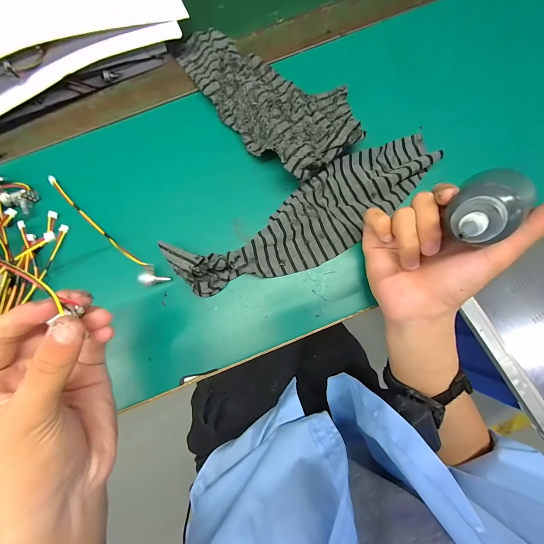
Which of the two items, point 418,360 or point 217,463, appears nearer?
point 418,360

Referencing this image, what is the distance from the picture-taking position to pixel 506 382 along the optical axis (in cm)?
61.9

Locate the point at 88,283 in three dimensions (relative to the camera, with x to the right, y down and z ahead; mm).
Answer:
(-208, 13, 302)

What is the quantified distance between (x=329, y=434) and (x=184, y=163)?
35.6 cm

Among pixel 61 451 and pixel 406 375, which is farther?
pixel 406 375

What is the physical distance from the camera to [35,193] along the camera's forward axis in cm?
29.2

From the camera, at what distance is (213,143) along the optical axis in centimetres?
30.8

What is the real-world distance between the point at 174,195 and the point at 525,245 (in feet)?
1.087

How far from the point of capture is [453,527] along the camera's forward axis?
180 millimetres

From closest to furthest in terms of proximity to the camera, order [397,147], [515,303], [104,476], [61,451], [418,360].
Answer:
[61,451], [104,476], [418,360], [397,147], [515,303]

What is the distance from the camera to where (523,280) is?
2.148 ft

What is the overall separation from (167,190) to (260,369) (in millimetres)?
263

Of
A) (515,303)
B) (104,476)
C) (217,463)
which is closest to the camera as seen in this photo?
(104,476)

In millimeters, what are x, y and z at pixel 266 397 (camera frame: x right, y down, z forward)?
(-8, 173, 370)

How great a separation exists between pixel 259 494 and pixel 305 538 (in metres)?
0.084

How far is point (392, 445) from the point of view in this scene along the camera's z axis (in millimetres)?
234

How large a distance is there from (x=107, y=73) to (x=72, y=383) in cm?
34.4

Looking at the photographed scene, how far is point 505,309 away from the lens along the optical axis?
644 millimetres

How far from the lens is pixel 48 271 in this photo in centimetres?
28.1

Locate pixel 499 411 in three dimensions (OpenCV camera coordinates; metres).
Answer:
(0.804, 0.490, 0.942)

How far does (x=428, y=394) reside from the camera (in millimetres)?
270

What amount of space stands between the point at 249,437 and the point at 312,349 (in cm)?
15.6

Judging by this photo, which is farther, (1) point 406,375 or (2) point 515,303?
(2) point 515,303
